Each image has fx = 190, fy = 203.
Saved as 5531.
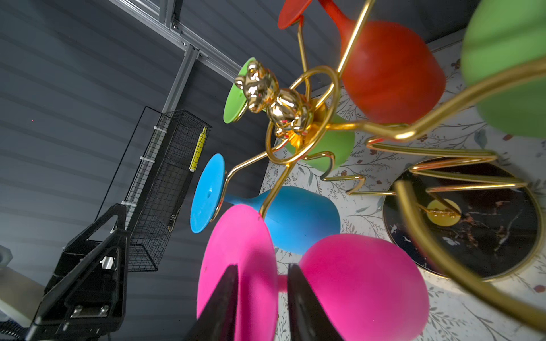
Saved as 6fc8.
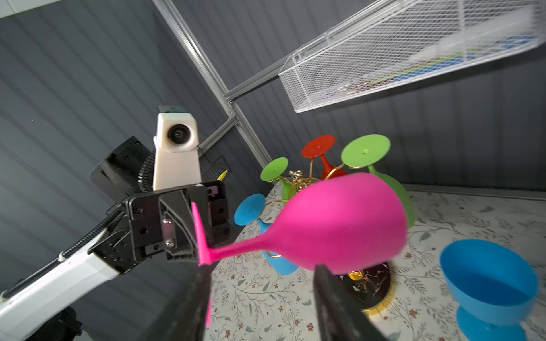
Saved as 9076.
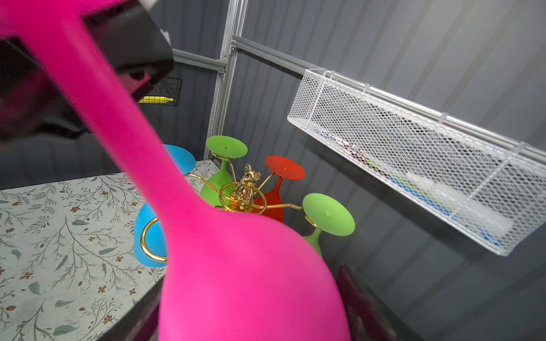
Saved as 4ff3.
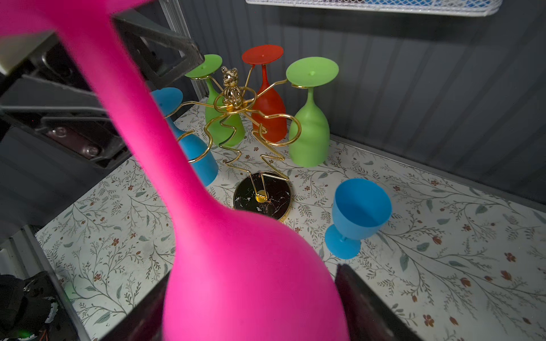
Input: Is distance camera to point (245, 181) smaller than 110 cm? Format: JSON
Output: {"answer": true}
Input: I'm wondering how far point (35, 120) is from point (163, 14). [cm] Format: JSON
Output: {"answer_cm": 77.1}
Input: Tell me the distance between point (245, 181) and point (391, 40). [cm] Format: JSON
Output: {"answer_cm": 45.1}
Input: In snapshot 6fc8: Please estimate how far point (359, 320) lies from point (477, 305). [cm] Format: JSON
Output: {"answer_cm": 31.5}
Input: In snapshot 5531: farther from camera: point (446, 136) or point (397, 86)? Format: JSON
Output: {"answer": "point (446, 136)"}
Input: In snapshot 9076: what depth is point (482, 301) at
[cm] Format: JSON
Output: {"answer_cm": 34.7}
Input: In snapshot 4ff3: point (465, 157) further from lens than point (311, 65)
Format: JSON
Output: {"answer": true}
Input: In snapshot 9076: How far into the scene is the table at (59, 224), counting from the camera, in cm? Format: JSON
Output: {"answer_cm": 45.1}
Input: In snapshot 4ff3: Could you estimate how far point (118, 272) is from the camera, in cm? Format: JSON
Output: {"answer_cm": 45.2}
